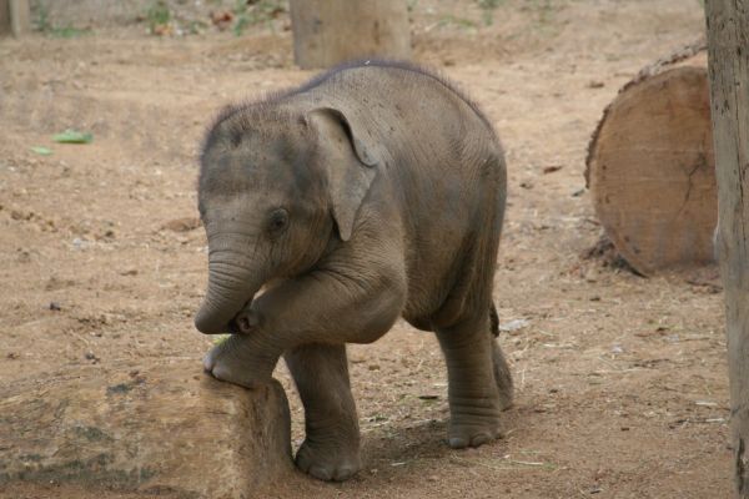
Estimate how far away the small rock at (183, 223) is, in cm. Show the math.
Edge pixels: (161, 229), (200, 221)
True size ~ 28.9 cm
Apparent size = sqrt((200 - 161)**2 + (229 - 221)**2) = 40 px
Focal length ~ 2720 px
Distance from the camera = focal length * true size / apparent size = 2720 * 28.9 / 40 = 1965.2 cm
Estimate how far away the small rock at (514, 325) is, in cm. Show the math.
Edge pixels: (500, 330), (529, 320)
True size ~ 17.3 cm
Apparent size = sqrt((529 - 500)**2 + (330 - 320)**2) = 31 px
Distance from the camera = focal length * true size / apparent size = 2720 * 17.3 / 31 = 1517.9 cm
